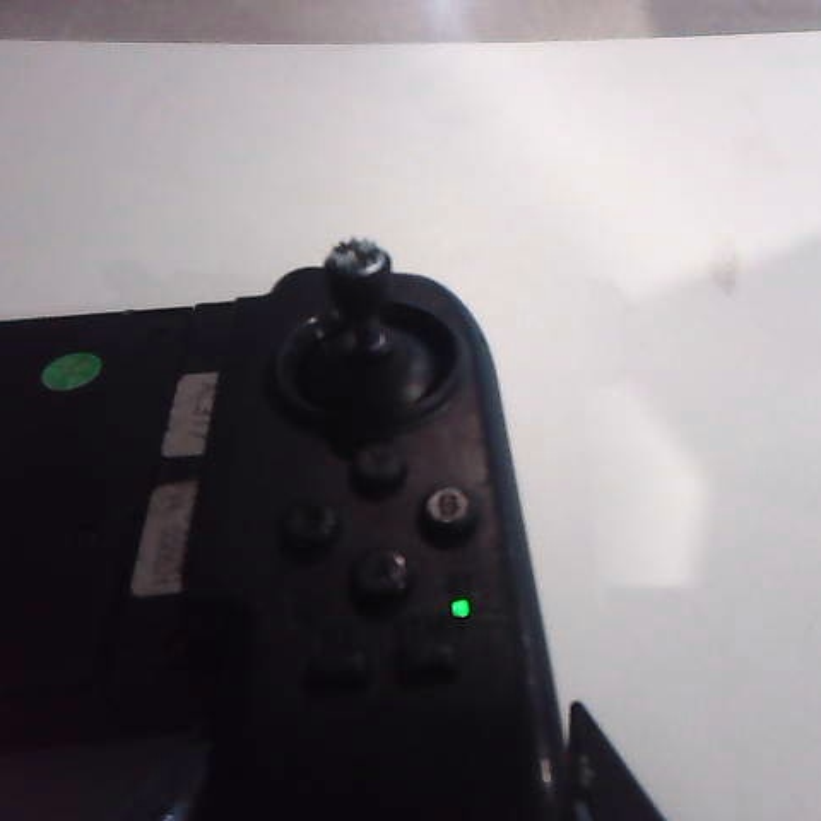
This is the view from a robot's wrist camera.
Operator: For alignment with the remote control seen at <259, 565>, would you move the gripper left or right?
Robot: left
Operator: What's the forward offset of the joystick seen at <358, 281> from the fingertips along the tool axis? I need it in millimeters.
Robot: 37
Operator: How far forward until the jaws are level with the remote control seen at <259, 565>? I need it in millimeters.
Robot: 9
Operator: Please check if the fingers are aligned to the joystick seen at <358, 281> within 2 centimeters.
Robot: nope
